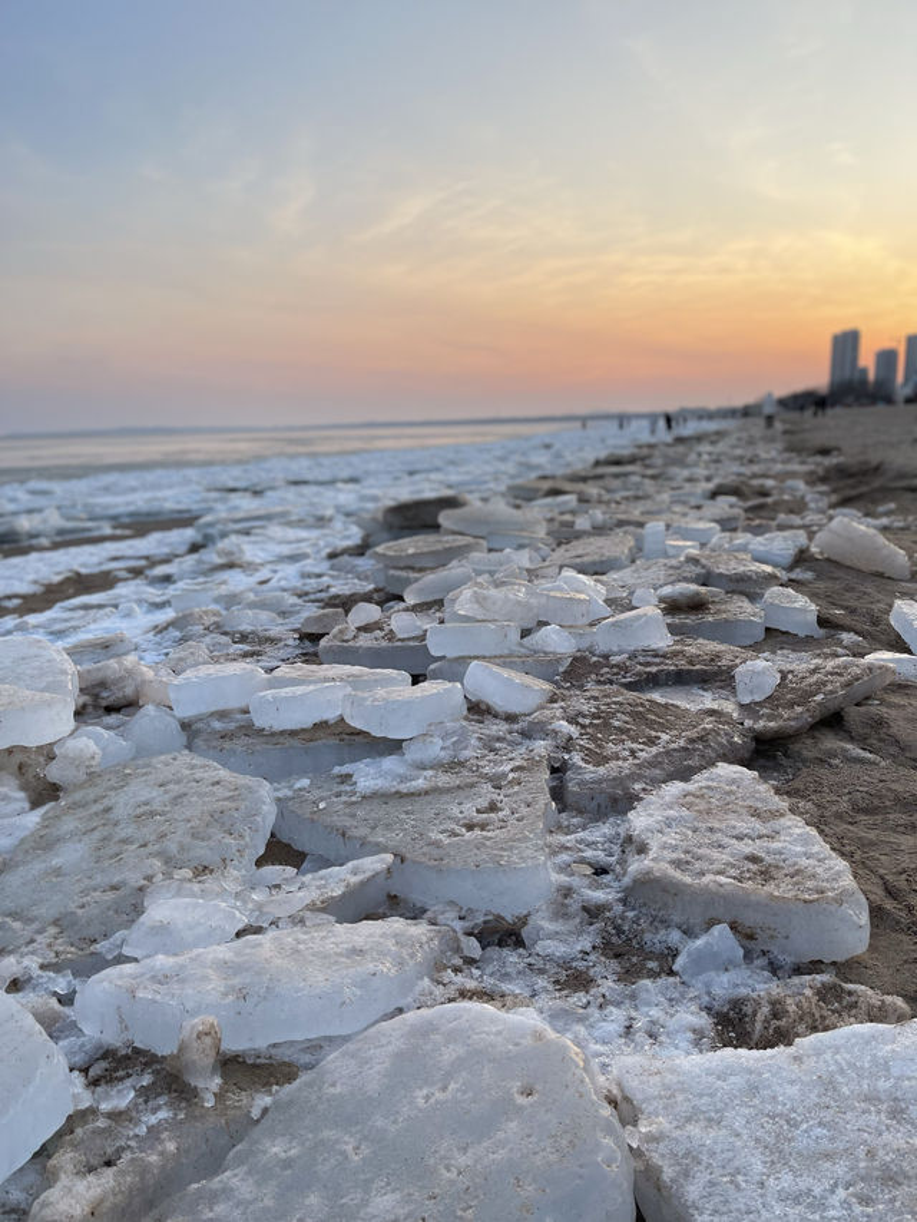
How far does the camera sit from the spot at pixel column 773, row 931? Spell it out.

one hundred twelve centimetres

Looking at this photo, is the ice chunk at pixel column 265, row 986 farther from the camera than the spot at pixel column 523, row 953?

no

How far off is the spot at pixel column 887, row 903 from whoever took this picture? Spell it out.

one hundred twenty centimetres

